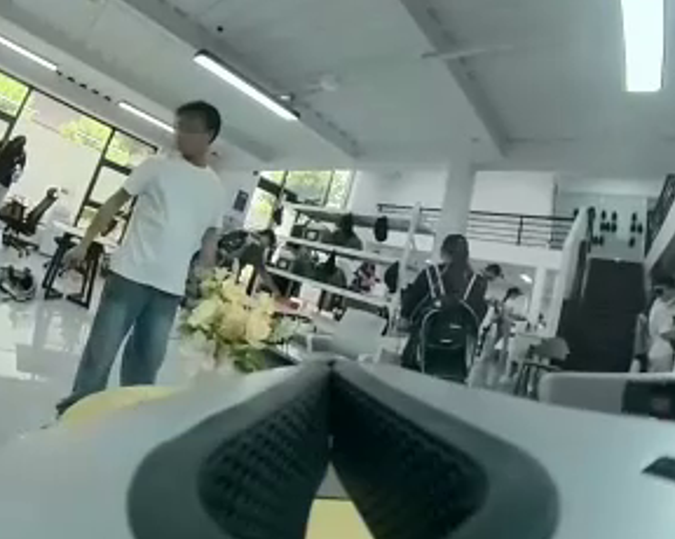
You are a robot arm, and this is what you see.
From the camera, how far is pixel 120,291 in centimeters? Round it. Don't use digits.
one hundred forty-eight centimetres
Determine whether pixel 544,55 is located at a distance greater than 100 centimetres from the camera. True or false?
true
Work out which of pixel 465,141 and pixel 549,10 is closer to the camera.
pixel 549,10
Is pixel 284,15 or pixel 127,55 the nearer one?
pixel 284,15
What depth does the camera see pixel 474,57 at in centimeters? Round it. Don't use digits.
two hundred nineteen centimetres
